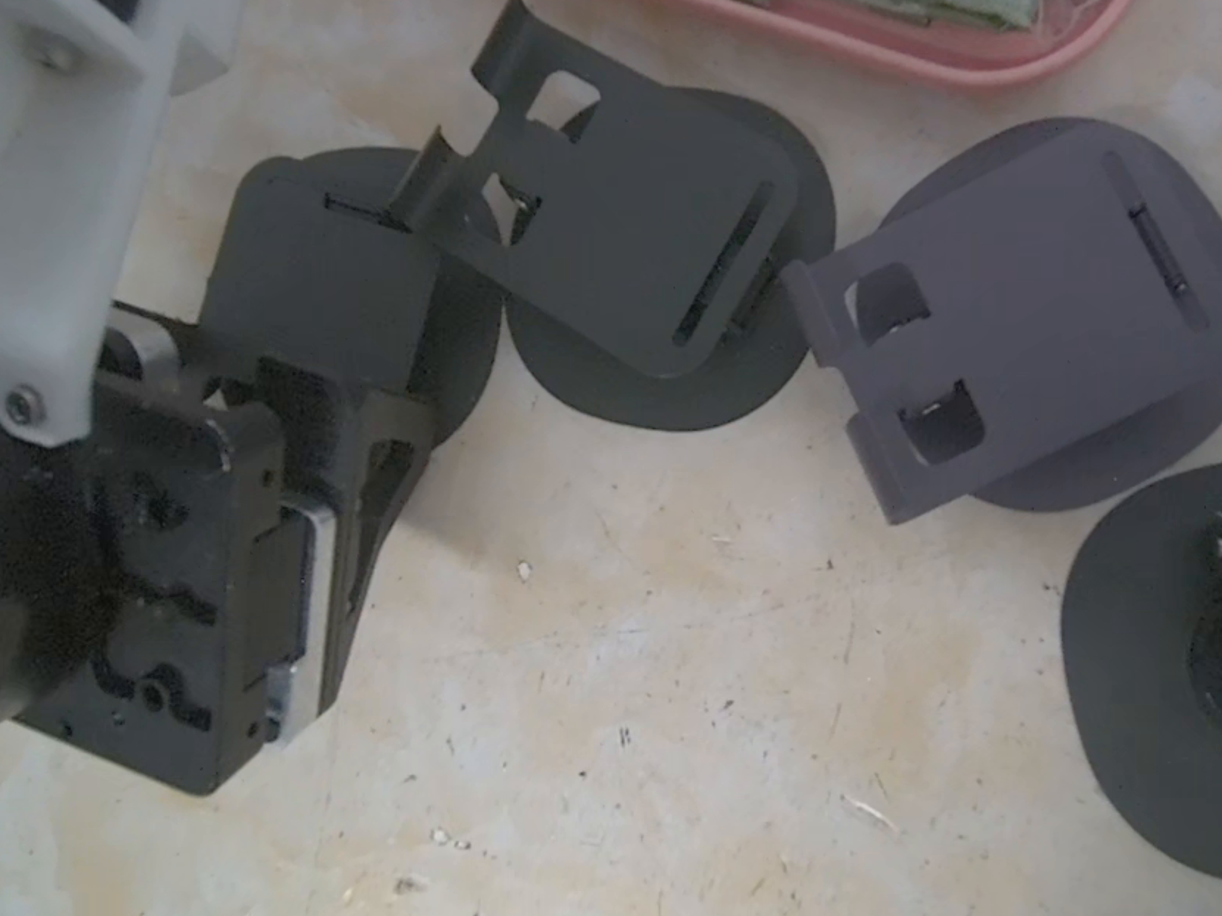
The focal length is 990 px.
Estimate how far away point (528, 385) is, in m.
0.253
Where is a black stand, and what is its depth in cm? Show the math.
Pixel: (674, 193)
Opposite edges: (539, 378), (702, 92)
Span in the image = sqrt((702 - 539)^2 + (378 - 92)^2) = 329 px
Actual span ≈ 7.6 cm
Depth = focal length * actual span / span in the image = 990 * 7.6 / 329 = 22.9 cm
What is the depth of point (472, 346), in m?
0.255
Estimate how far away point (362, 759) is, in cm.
24.9
